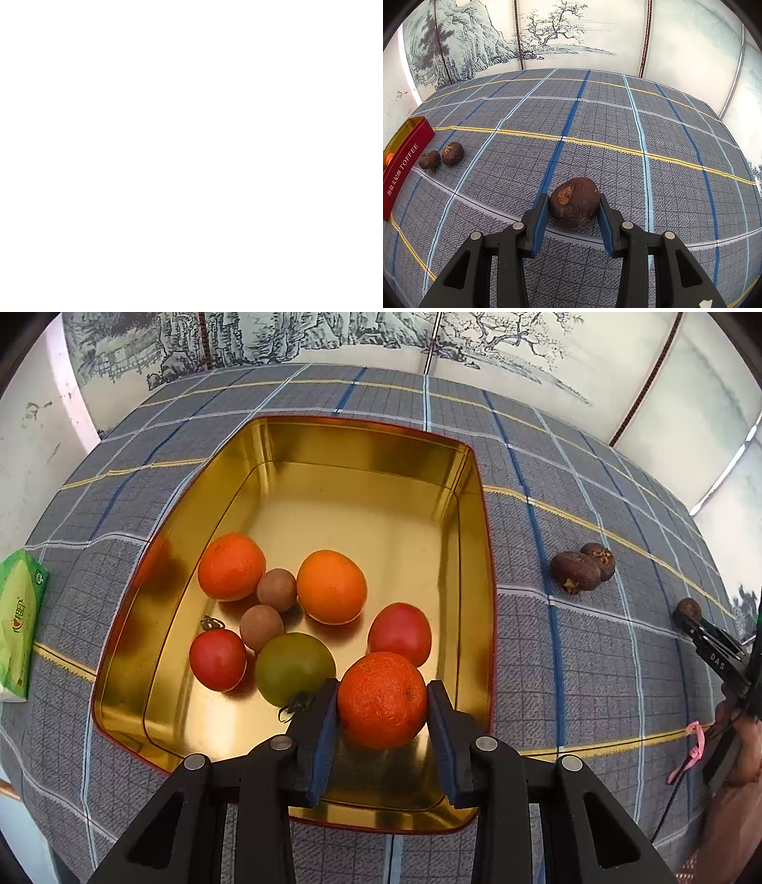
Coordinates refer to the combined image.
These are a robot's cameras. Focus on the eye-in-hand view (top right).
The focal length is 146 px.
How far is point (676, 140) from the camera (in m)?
0.18
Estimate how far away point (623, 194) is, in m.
0.13
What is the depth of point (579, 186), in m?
0.10
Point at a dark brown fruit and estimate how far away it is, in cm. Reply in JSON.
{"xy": [574, 203], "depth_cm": 9.7}
